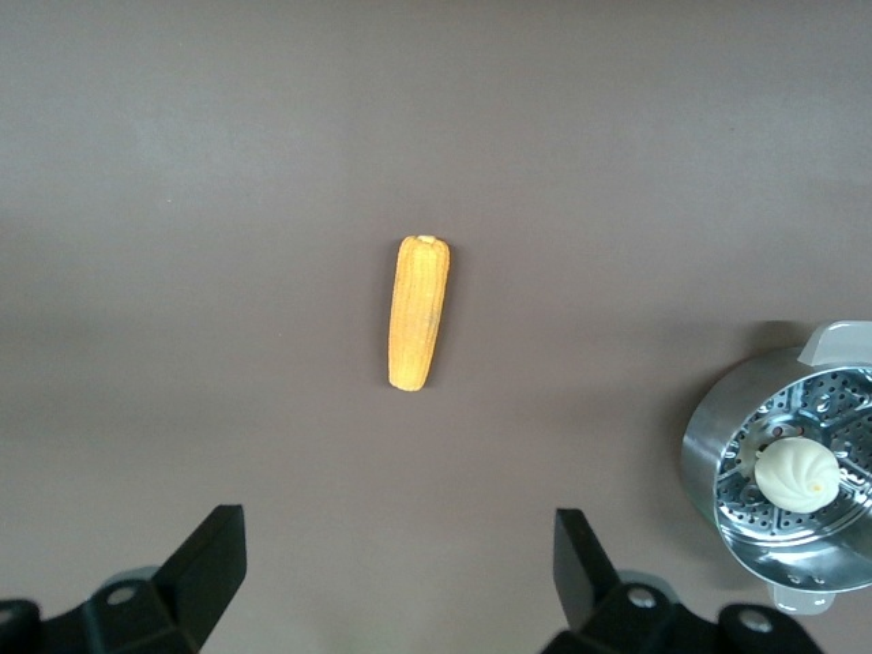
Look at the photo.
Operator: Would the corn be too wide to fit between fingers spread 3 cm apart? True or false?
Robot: True
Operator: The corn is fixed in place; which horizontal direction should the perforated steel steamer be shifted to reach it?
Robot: Left
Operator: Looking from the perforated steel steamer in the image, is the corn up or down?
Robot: Up
